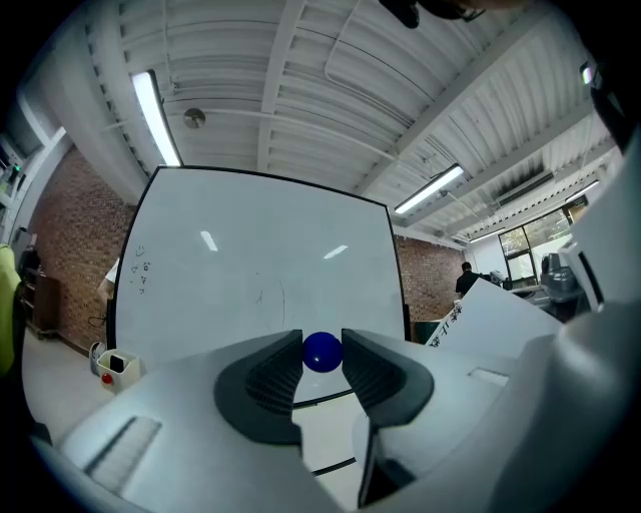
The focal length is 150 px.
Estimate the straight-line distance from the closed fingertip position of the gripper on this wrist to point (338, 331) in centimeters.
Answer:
46.1

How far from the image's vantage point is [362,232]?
0.690 metres

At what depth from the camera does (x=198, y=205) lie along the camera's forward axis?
1.461 ft

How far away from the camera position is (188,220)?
1.377 ft

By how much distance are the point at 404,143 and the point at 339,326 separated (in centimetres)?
192.8

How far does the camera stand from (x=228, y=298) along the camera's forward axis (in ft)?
1.353

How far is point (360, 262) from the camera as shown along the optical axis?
636mm

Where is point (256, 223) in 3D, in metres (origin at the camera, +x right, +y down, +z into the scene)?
(-0.226, -0.116, 0.514)

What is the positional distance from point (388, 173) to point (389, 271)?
165.2cm

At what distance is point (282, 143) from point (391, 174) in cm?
152.8

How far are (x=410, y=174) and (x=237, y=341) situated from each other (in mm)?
2613

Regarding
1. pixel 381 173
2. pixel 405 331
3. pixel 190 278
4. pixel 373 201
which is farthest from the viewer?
pixel 381 173

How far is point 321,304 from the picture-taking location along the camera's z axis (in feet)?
1.700

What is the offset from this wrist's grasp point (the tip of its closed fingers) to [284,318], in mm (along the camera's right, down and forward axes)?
(-120, 146, 349)

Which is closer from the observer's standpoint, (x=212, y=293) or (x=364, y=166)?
(x=212, y=293)

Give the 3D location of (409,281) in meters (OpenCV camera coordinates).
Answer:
(1.783, 0.500, 2.745)

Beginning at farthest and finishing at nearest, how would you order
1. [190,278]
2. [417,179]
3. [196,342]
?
1. [417,179]
2. [190,278]
3. [196,342]

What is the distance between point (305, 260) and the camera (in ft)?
1.791

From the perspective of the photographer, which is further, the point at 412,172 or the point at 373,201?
the point at 412,172

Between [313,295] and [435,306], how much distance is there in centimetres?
366.2

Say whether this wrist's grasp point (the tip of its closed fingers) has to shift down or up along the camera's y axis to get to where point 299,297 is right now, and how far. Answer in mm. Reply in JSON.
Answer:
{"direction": "down", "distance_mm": 86}

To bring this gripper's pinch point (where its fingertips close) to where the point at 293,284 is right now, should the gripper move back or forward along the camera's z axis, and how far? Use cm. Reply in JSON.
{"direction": "forward", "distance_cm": 39.3}

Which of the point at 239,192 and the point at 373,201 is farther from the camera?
the point at 373,201

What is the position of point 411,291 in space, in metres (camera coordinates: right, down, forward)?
(1.809, 0.695, 2.693)

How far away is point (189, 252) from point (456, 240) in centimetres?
575.3

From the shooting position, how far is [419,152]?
150.4cm

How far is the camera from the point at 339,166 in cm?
186.4
